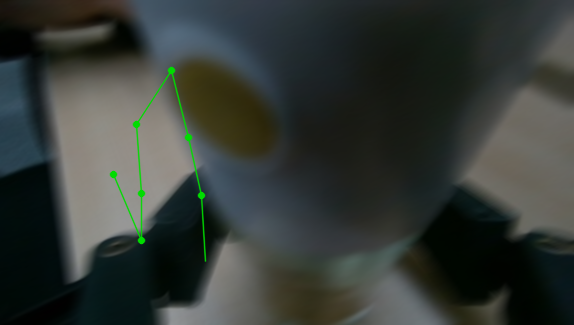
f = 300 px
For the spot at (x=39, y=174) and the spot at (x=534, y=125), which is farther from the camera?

The spot at (x=39, y=174)

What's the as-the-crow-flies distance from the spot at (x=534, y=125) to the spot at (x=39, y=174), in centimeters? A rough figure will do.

35 centimeters

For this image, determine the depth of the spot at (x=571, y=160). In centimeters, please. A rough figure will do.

15 centimeters

